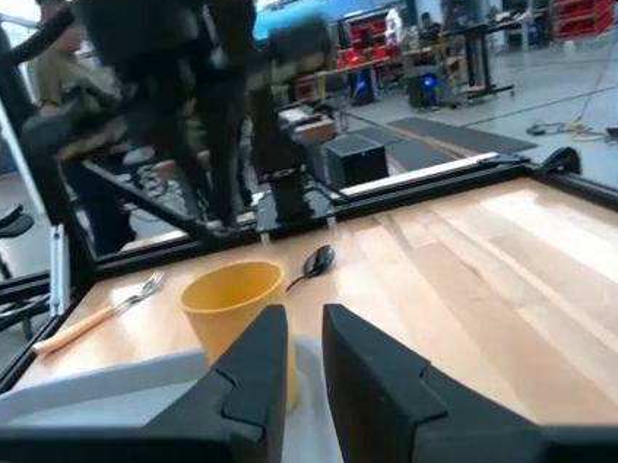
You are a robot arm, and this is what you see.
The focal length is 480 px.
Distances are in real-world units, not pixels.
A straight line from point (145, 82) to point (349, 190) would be 27.0 inches long.
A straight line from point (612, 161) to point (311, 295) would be 152.1 inches long.
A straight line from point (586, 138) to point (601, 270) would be 170.6 inches long.
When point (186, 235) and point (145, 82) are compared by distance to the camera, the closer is point (145, 82).
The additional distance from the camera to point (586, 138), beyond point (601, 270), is 146.5 inches.
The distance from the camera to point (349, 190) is 35.6 inches.
